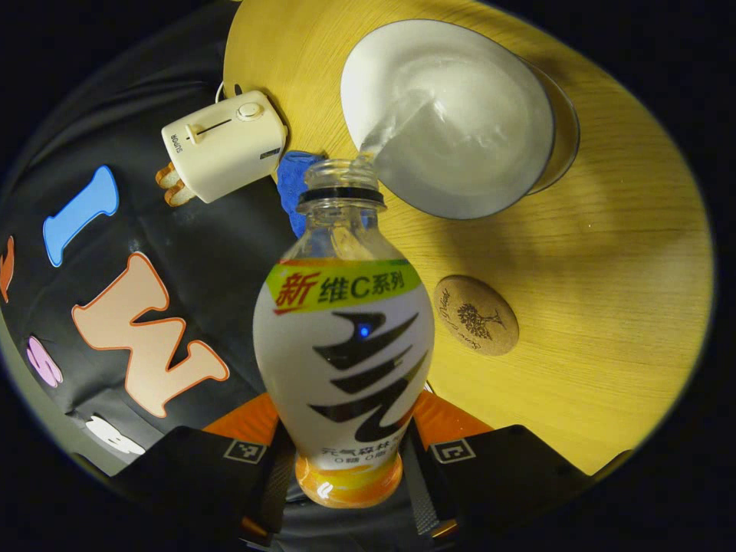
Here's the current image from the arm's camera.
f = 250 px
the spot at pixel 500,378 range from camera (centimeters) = 27
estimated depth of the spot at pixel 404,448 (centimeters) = 8
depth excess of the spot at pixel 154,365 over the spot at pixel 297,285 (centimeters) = 32
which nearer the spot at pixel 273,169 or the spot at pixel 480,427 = spot at pixel 480,427
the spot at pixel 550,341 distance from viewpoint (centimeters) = 17
